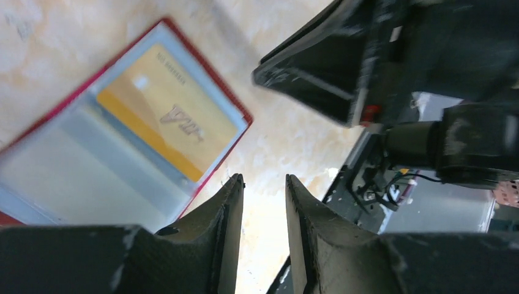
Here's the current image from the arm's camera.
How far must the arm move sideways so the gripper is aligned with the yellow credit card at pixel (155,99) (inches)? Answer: 2.9 in to the left, approximately.
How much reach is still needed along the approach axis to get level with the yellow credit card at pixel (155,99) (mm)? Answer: Approx. 58 mm.
